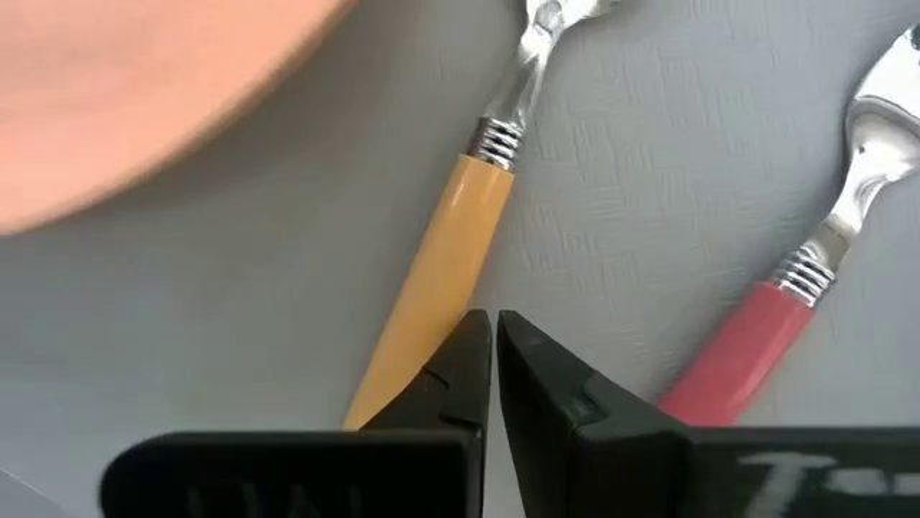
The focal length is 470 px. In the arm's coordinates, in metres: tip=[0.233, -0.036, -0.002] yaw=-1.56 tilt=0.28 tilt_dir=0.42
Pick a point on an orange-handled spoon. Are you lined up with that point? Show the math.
Orange-handled spoon: at (430, 281)
Going straight down, the gripper lands at: (503, 325)
Offset right in the image ≈ -0.018 m
Offset up in the image ≈ 0.013 m
Image right, in the arm's axes = (cos(yaw), sin(yaw)) = (cos(-1.56), sin(-1.56)) = (0.011, -1.000)
Image up, in the arm's axes = (-sin(yaw), cos(yaw)) = (1.000, 0.011)
Move = offset right · image right + offset up · image up = -0.018 · (0.011, -1.000) + 0.013 · (1.000, 0.011) = (0.013, 0.018) m
Goal = tip + move = (0.233, -0.036) + (0.013, 0.018) = (0.246, -0.018) m
Length of the move = √(0.013² + 0.018²) = 0.022 m
Lined up (within 0.02 m)? 0.022 ≥ 0.02, so no
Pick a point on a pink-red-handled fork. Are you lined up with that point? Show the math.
Pink-red-handled fork: at (748, 343)
Going straight down, the gripper lands at: (503, 325)
Offset right in the image ≈ 0.057 m
Offset up in the image ≈ -0.002 m
Image right, in the arm's axes = (cos(yaw), sin(yaw)) = (cos(-1.56), sin(-1.56)) = (0.011, -1.000)
Image up, in the arm's axes = (-sin(yaw), cos(yaw)) = (1.000, 0.011)
Move = offset right · image right + offset up · image up = 0.057 · (0.011, -1.000) + (-0.002) · (1.000, 0.011) = (-0.001, -0.057) m
Goal = tip + move = (0.233, -0.036) + (-0.001, -0.057) = (0.232, -0.093) m
Length of the move = √((-0.001)² + (-0.057)²) = 0.057 m
Lined up (within 0.02 m)? 0.057 ≥ 0.02, so no
